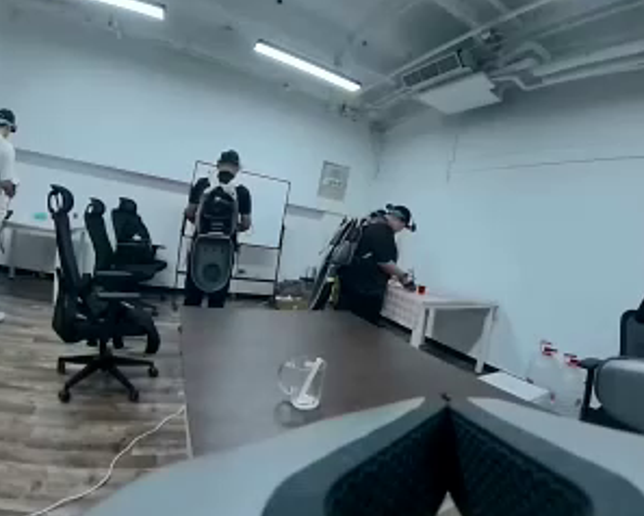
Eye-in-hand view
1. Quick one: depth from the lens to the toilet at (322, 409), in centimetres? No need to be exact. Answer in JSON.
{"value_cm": null}
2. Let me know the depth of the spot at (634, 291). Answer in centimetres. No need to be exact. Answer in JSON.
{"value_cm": 176}
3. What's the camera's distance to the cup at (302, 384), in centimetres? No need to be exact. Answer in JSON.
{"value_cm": 79}
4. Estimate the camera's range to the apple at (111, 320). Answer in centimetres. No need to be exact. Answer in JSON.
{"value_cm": null}
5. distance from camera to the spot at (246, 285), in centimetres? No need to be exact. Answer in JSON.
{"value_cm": 516}
